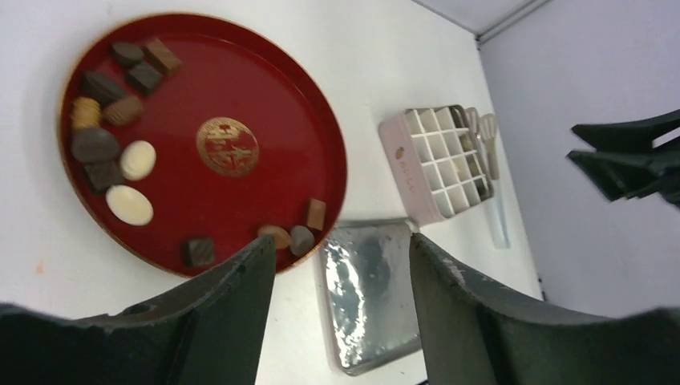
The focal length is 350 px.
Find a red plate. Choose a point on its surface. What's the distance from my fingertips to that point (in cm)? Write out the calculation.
Where the fingertips would meet: at (340, 237), depth: about 14.9 cm
Red plate: at (216, 196), depth: about 36.5 cm
Ahead = object depth - fingertip depth = 36.5 - 14.9 = 21.6 cm
Right of the fingertips: about -13.5 cm
Down from the fingertips: about -1.6 cm
Straight-line distance = sqrt(ahead^2 + right^2 + down^2) = sqrt(21.6^2 + (-13.5)^2 + (-1.6)^2) = 25.5 cm
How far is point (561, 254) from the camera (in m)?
0.80
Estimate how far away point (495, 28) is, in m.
0.91
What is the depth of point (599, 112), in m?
0.74
